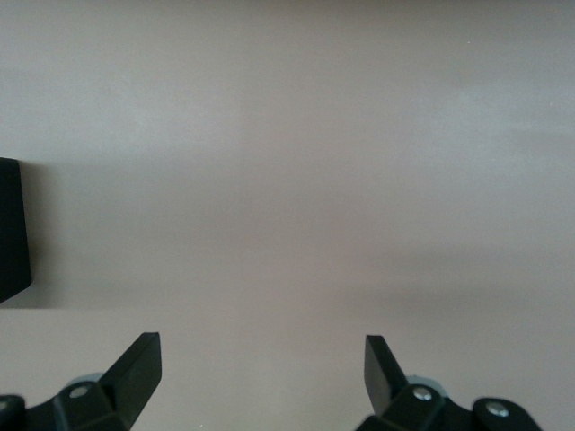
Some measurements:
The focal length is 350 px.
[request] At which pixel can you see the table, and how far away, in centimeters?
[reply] (260, 360), 62.3 cm
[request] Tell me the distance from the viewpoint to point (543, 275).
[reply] 60.5 cm
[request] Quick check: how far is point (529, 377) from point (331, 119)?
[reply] 58.9 cm
